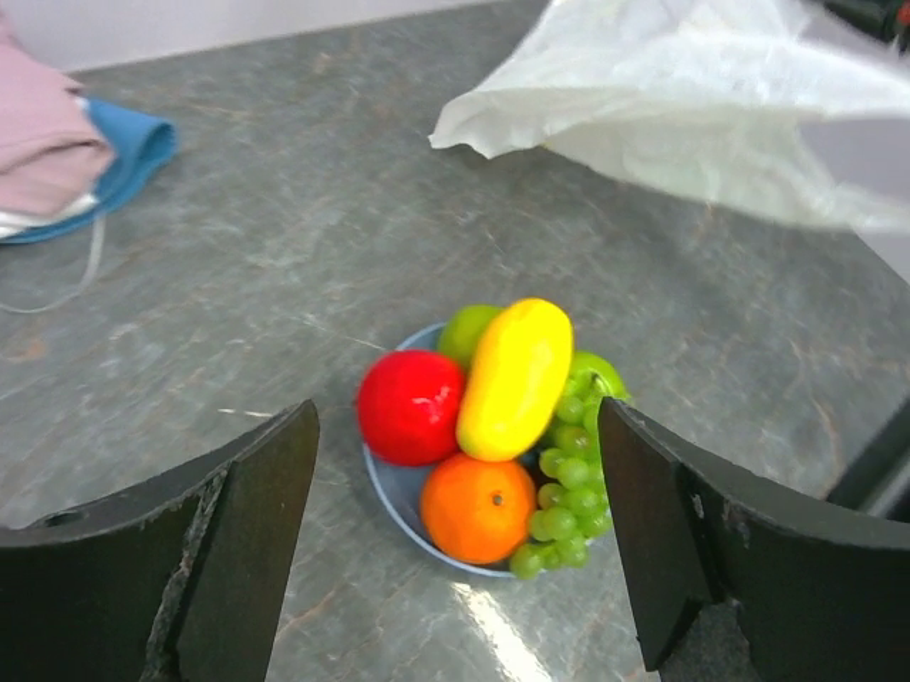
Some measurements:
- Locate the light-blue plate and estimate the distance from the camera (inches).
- <380, 480>, 15.0 inches
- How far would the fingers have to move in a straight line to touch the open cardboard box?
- I can't see the open cardboard box here.
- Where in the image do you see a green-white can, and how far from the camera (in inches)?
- I can't answer that: there isn't a green-white can in the photo.
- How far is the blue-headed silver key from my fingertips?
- I don't see the blue-headed silver key anywhere in the frame.
